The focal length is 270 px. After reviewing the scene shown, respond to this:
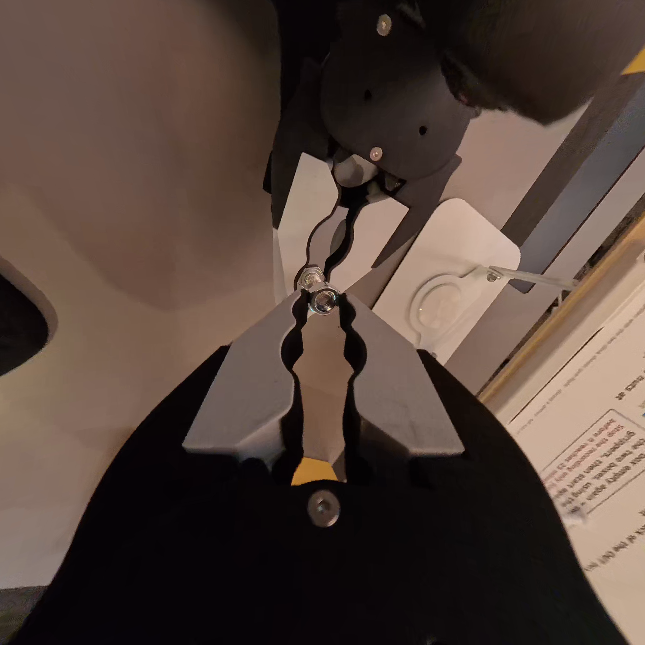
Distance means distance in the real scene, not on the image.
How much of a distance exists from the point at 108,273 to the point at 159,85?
0.157 metres

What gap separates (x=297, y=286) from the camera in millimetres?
179

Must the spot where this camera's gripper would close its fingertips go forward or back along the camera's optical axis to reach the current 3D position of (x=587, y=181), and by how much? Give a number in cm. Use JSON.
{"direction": "forward", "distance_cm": 19.0}

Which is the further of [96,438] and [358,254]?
[96,438]

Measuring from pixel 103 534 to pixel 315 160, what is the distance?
0.491 feet

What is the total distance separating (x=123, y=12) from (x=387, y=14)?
196 millimetres

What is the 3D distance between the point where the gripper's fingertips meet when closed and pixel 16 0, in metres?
0.263

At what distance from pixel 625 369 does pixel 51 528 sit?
63.5cm

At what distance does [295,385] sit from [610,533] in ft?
0.914

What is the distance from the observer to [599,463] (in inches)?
7.67

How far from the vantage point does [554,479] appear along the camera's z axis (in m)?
0.205

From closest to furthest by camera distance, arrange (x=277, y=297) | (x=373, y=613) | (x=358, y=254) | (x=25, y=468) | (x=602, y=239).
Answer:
(x=373, y=613)
(x=358, y=254)
(x=277, y=297)
(x=25, y=468)
(x=602, y=239)

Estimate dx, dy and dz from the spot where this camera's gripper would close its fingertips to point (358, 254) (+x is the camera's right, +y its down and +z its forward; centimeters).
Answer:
(2.2, -2.7, 1.2)

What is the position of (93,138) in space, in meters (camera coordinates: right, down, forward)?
(-0.172, -0.138, 0.203)

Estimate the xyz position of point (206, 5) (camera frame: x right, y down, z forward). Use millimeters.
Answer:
(-81, -221, 188)

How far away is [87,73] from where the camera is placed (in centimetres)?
18.8

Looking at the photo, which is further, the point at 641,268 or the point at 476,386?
the point at 476,386

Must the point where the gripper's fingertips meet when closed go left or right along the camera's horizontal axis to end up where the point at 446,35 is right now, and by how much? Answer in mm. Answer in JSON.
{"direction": "right", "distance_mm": 24}

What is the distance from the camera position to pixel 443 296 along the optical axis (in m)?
0.349

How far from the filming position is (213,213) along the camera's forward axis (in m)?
0.247

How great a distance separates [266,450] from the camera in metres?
0.068

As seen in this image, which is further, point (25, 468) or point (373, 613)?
point (25, 468)

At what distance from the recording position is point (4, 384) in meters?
0.262

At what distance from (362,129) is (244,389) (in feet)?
0.408

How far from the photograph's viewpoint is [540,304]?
0.423m

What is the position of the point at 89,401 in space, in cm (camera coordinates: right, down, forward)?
(-25.3, 8.6, 29.4)

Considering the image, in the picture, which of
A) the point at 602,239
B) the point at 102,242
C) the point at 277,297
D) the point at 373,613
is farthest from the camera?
the point at 602,239
